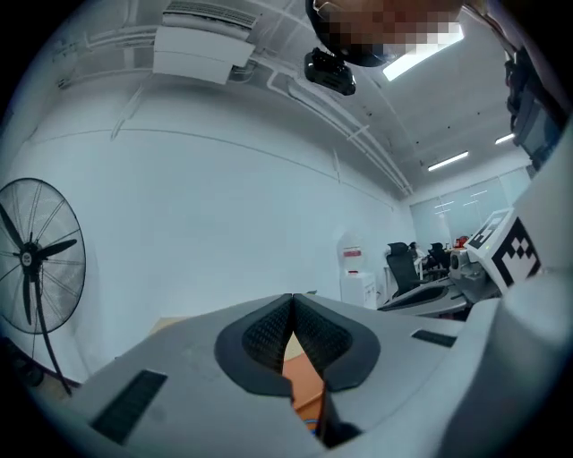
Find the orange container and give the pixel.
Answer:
(306, 377)

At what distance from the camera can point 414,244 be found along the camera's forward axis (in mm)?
2860

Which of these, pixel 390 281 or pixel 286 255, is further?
pixel 390 281

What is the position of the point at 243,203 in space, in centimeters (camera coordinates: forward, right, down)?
(96.0, -33.2, -18.7)

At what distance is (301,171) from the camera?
1369 mm

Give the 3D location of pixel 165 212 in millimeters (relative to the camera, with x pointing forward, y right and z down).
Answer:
(659, -761, -100)

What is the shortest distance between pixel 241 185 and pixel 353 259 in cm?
123.3

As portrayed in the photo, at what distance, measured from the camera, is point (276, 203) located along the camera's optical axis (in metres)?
1.113

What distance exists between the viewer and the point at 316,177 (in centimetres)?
148.3

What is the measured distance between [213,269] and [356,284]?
1.211 meters

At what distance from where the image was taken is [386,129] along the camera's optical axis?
2.192m

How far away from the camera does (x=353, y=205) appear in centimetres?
179.4

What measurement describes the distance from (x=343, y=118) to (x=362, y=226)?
4.853 feet

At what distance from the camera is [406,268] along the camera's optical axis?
1.244 m

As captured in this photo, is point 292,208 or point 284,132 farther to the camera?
point 284,132

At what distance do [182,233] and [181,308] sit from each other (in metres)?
0.449

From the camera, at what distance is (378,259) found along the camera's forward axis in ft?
6.300

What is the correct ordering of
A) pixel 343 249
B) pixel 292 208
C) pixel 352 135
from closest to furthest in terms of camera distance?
pixel 292 208, pixel 343 249, pixel 352 135
